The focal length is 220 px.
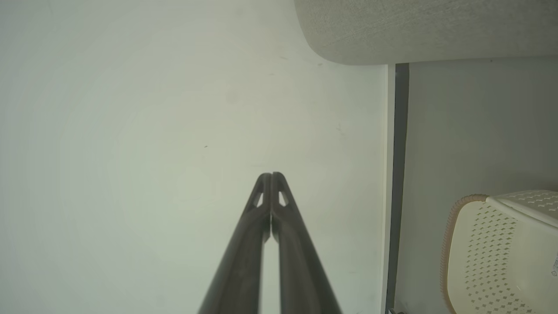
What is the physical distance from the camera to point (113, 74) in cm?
48.0

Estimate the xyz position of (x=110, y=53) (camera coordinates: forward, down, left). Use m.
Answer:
(0.465, -0.227, 0.373)

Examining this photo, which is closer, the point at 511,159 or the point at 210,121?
the point at 511,159

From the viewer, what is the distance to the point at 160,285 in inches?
27.06

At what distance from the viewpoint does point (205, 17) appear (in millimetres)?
471

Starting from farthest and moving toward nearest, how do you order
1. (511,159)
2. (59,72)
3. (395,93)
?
1. (395,93)
2. (59,72)
3. (511,159)

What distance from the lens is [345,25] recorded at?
26.6 centimetres

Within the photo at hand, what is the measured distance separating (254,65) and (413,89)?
444 millimetres

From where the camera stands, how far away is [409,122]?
2.083ft

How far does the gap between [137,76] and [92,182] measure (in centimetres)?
30.6

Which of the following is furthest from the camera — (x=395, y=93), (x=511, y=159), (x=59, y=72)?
(x=395, y=93)

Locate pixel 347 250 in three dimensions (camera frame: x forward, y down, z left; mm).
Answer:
(763, 336, -244)

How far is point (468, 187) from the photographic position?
479 millimetres

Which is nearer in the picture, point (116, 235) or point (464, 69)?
point (464, 69)

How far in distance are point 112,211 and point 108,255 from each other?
158mm

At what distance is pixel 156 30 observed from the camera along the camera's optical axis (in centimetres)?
46.5

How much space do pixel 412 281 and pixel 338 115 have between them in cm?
62.9

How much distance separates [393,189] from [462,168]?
244 millimetres

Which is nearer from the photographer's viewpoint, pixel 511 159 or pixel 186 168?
pixel 511 159

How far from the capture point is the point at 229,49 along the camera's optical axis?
50.0 cm

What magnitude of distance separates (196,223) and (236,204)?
131 millimetres

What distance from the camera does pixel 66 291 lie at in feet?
2.08

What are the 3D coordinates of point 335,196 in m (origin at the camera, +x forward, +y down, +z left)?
(0.681, 0.129, -0.180)
